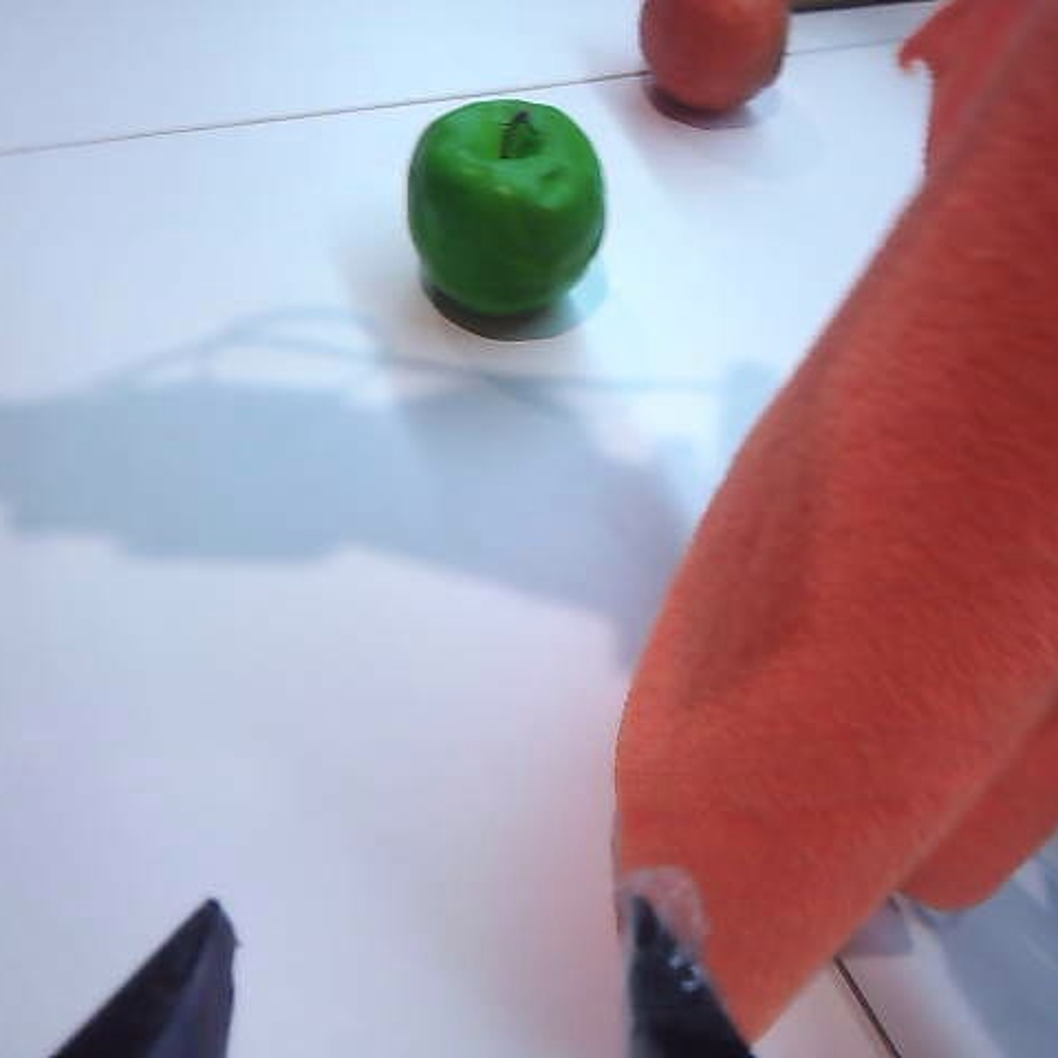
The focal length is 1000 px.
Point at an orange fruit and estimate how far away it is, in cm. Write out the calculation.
Position in the image: (713, 45)
Edges: (644, 55), (783, 55)
Span in pixels = 783 − 644 = 139 px
True span ≈ 6.7 cm
Distance from the camera = focal length × true span / span in pixels = 1000 × 6.7 / 139 = 48.2 cm
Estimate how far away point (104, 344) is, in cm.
39.2
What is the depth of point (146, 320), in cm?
40.2
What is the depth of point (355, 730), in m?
0.32
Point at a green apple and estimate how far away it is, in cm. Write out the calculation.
Position in the image: (503, 201)
Edges: (505, 100), (505, 314)
Span in pixels = 314 − 100 = 214 px
True span ≈ 8.3 cm
Distance from the camera = focal length × true span / span in pixels = 1000 × 8.3 / 214 = 38.8 cm
